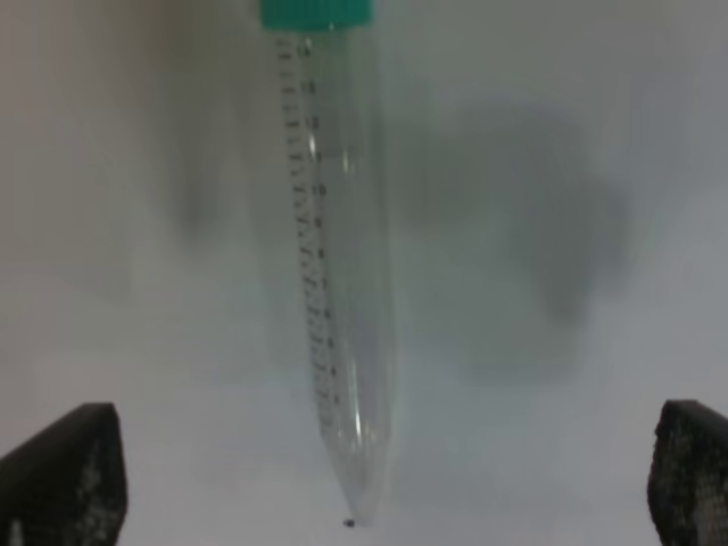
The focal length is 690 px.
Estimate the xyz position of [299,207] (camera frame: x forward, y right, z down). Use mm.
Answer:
(164, -16, -16)

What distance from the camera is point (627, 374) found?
0.570 ft

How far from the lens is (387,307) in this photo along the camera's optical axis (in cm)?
17.1

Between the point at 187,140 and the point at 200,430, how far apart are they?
76 millimetres

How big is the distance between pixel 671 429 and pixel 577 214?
2.53 inches

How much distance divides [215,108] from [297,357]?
6.4cm

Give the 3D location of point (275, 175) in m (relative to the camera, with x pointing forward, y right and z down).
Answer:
(0.162, -0.021, -0.023)

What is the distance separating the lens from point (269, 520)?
0.191 meters

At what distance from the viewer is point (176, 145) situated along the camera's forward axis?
0.161m

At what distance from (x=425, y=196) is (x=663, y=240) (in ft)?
0.184

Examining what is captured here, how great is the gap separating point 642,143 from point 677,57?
0.063ft

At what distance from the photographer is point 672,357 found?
17.2 centimetres

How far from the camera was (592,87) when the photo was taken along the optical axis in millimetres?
153

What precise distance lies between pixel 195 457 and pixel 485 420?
0.254ft

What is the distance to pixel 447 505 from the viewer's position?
0.188 meters

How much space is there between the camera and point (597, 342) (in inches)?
6.74

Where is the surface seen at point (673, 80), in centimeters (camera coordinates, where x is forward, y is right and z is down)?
(15.2, 6.7, -4.2)

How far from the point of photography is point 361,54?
153 mm
